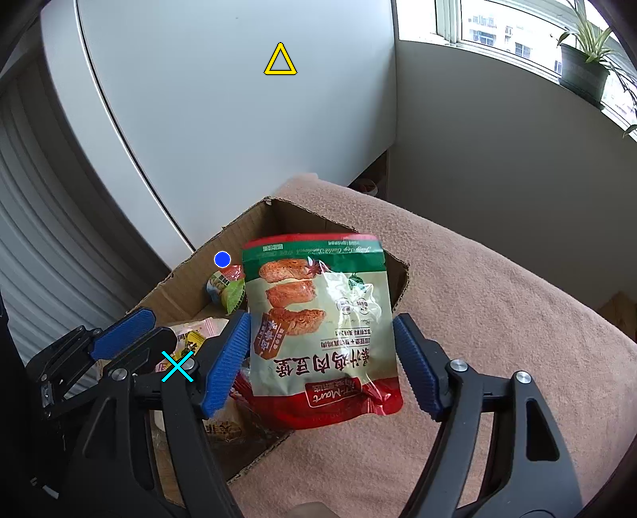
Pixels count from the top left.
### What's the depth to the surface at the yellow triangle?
approximately 0.252m

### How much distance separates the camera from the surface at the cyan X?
approximately 0.069m

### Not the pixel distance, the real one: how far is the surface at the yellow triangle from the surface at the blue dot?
approximately 0.271m

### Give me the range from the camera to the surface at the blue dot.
approximately 0.233m

